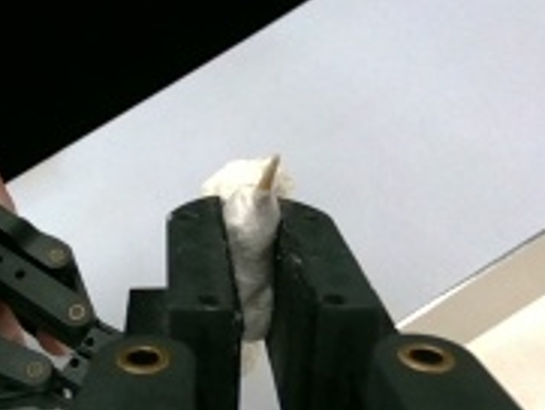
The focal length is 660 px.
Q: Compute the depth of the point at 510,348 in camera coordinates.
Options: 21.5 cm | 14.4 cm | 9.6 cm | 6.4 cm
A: 21.5 cm
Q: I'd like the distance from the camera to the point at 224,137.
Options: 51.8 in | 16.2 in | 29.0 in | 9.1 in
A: 16.2 in
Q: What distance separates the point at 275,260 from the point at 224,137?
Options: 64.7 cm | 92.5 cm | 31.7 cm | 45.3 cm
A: 31.7 cm
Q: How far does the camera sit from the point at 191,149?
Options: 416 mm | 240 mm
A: 416 mm
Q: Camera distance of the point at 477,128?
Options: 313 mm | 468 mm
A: 313 mm
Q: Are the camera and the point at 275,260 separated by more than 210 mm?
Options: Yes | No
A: No
